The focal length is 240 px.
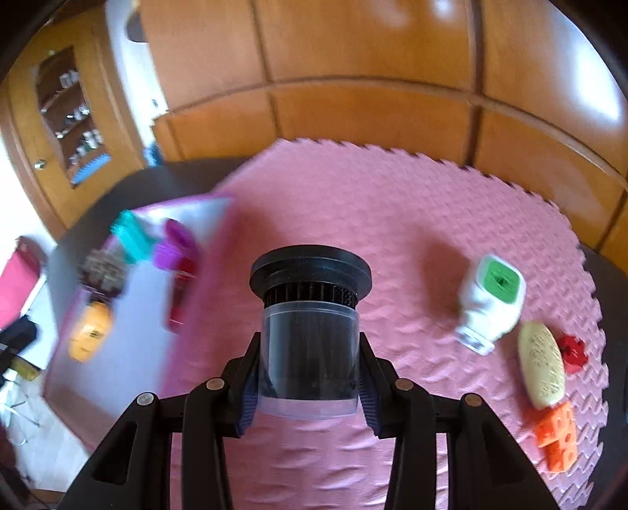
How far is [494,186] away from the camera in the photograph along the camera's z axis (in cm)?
28.2

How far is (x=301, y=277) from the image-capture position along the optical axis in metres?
0.09

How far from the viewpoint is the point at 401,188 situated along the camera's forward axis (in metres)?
0.28

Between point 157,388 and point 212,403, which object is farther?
point 157,388

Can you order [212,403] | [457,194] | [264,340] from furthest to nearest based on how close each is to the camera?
[457,194]
[264,340]
[212,403]

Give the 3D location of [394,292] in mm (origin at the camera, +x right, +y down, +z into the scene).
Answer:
(71, 16, 191)

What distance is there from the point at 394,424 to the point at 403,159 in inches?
15.27

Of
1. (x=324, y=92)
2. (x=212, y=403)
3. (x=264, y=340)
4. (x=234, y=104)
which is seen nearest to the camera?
(x=212, y=403)

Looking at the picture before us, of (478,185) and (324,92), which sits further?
(324,92)

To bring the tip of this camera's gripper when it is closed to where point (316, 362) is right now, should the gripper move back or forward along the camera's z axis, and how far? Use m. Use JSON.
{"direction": "back", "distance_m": 0.045}

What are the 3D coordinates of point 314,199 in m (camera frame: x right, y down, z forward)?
(0.007, -0.092, 0.286)

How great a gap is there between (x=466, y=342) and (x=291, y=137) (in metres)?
0.47

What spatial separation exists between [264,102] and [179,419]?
52.5cm

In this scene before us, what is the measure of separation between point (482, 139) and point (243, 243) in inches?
15.72

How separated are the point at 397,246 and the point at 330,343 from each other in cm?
16.5

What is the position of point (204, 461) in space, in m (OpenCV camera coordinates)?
(-0.026, 0.046, 0.042)

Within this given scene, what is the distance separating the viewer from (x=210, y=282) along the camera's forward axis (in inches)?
8.19

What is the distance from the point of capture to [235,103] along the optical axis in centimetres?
42.2

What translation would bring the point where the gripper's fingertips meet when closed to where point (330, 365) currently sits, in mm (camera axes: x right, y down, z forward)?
(7, -3, -45)

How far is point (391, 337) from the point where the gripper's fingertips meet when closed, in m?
0.07

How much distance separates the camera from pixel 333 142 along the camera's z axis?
0.41m

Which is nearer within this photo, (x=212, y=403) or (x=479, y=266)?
(x=212, y=403)

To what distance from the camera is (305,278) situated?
0.309 feet

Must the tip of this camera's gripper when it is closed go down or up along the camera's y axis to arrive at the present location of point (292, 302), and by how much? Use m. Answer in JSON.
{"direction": "up", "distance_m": 0.026}

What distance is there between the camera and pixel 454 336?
0.518ft

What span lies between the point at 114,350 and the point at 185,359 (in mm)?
92

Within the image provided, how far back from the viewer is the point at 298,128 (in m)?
0.42
